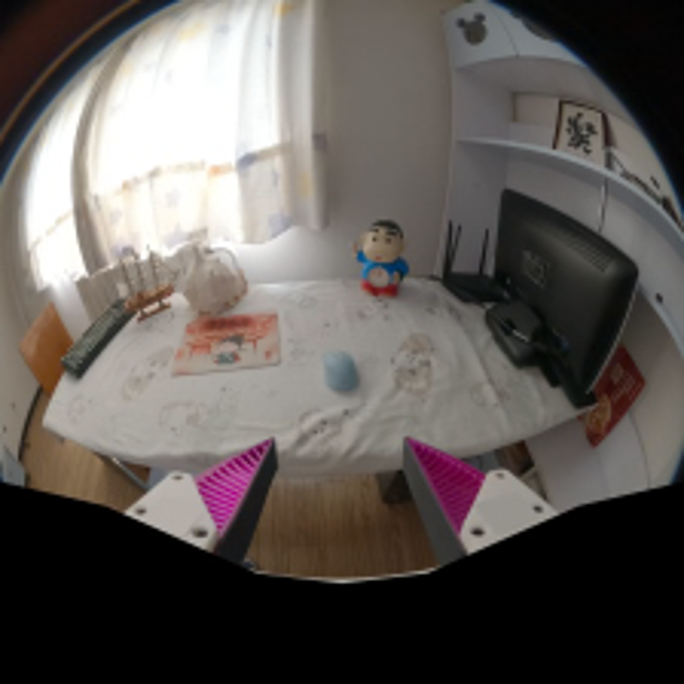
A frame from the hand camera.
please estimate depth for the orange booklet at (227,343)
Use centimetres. 59.4
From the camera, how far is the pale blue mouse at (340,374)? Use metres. 0.491
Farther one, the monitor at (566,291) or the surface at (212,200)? surface at (212,200)
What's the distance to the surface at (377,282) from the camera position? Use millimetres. 741
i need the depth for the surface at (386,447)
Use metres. 0.410
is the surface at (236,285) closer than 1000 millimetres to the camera Yes.
